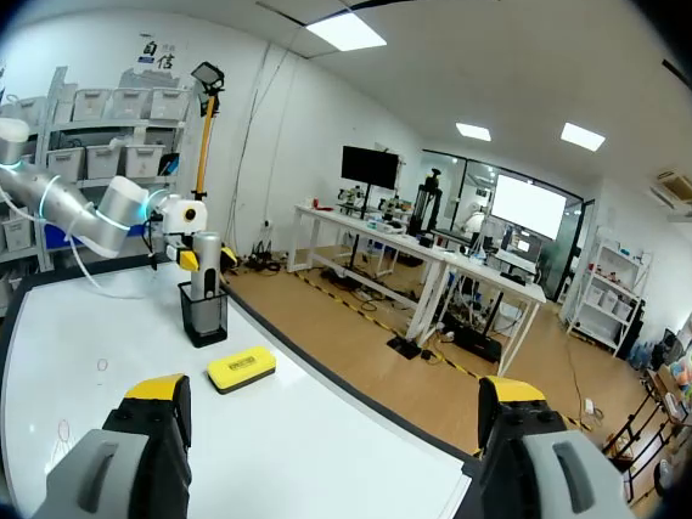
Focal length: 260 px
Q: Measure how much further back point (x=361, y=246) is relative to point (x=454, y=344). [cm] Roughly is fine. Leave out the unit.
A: 213
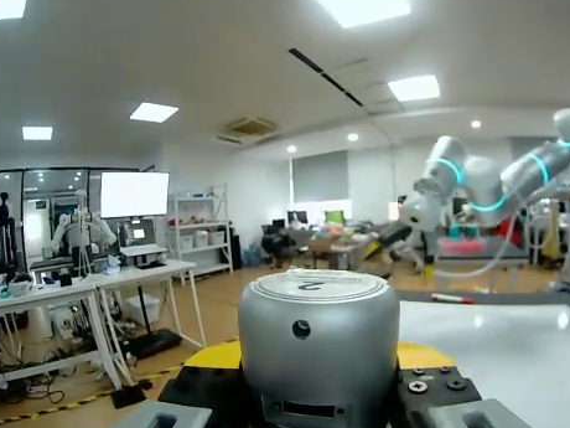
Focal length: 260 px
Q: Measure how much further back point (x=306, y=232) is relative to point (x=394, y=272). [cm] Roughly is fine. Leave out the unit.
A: 141
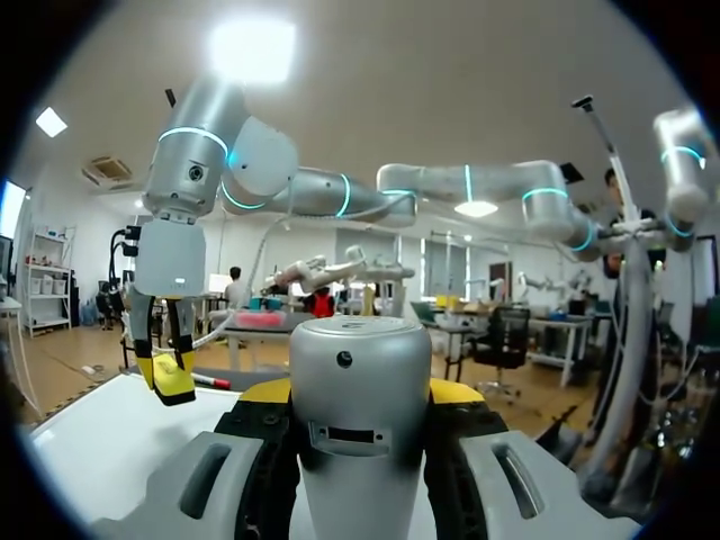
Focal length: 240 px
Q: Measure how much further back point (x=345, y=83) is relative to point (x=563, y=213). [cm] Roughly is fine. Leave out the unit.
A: 111
